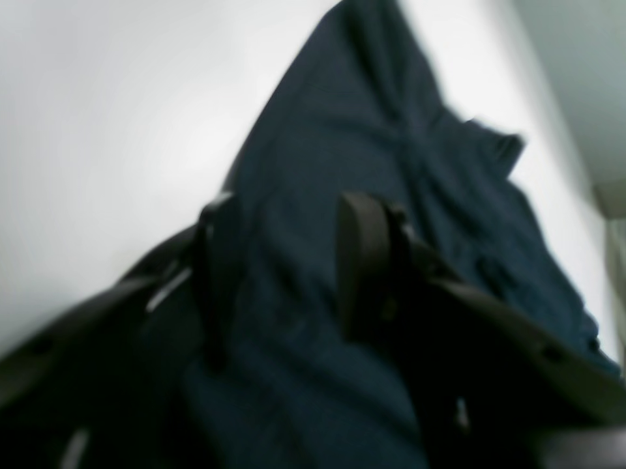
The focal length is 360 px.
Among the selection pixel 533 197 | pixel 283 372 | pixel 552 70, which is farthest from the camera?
pixel 552 70

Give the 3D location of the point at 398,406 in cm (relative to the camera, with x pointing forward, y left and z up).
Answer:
(22.2, -5.3, -10.7)

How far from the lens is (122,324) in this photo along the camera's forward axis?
0.066 m

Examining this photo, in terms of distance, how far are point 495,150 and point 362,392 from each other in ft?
1.000

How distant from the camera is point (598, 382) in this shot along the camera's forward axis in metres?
0.055

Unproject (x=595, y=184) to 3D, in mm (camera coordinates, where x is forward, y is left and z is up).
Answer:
(704, -539, 96)

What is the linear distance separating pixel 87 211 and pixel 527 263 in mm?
417

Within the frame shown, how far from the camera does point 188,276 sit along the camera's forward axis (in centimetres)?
8.8

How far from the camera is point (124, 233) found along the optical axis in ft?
0.479

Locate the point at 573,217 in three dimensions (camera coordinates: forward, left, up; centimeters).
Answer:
(59.0, -41.7, 2.6)

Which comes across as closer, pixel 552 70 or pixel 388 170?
pixel 388 170

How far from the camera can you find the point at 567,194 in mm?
588

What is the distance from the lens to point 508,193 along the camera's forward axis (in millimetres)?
395

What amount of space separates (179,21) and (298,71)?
7.7 centimetres

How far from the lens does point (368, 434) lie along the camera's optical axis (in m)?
0.210

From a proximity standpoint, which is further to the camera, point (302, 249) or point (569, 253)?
point (569, 253)

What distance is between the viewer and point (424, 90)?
32.3cm

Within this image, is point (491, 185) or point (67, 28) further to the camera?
point (491, 185)

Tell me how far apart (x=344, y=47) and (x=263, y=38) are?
0.242ft

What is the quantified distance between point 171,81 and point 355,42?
0.525 ft

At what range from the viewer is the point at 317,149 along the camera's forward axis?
22.7 cm

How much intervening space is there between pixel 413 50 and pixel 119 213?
0.960 ft

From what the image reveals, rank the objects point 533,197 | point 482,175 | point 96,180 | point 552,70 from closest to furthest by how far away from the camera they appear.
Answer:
point 96,180 < point 482,175 < point 533,197 < point 552,70
